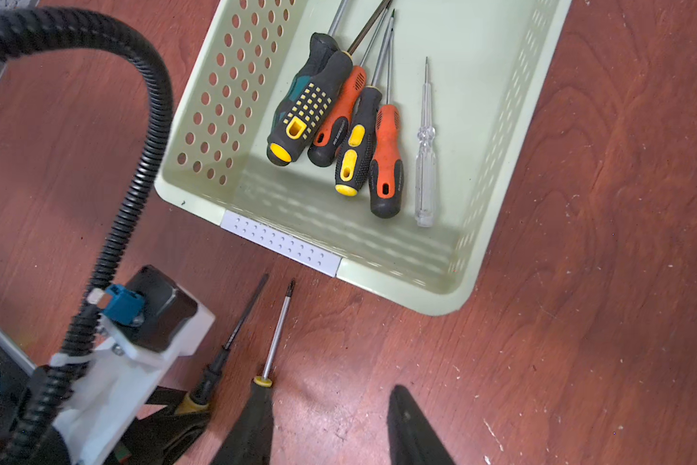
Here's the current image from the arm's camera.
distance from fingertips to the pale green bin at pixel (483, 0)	301 mm.
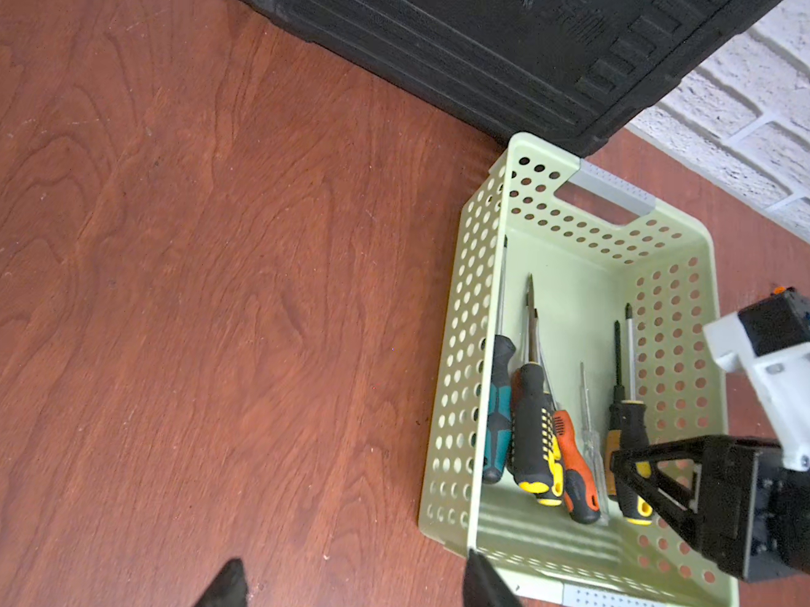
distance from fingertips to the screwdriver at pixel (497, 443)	232 mm.
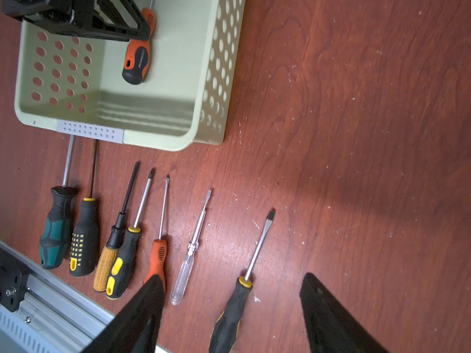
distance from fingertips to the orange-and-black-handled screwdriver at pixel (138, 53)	253 mm.
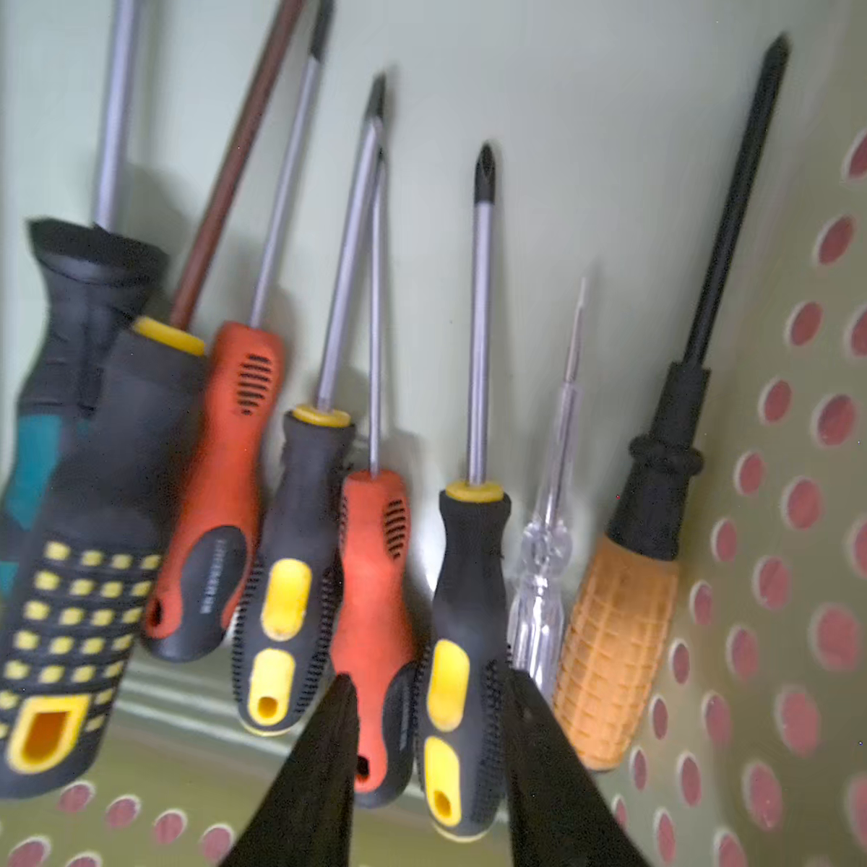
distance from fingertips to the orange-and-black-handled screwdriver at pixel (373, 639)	33 mm.
